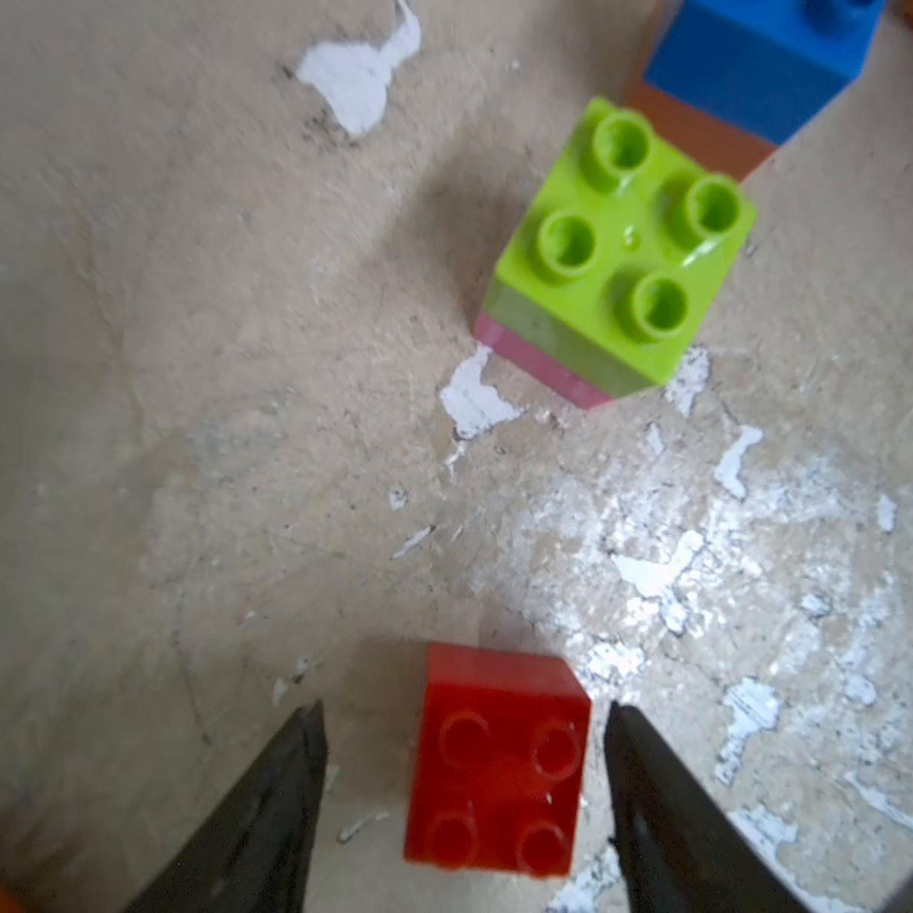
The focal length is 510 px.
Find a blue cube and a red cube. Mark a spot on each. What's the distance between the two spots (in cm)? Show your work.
Blue cube: pixel (754, 62), depth ~ 8.8 cm
Red cube: pixel (505, 711), depth ~ 9.5 cm
Offset across the image ~ 11.6 cm
Depth offset = 9.5 - 8.8 = 0.7 cm
Straight-line distance = sqrt(offset across the image**2 + depth offset**2) = sqrt(11.6**2 + 0.7**2) = 11.6 cm
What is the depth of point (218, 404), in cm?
11.0
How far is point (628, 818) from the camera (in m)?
0.09
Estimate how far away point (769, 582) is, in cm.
12.0
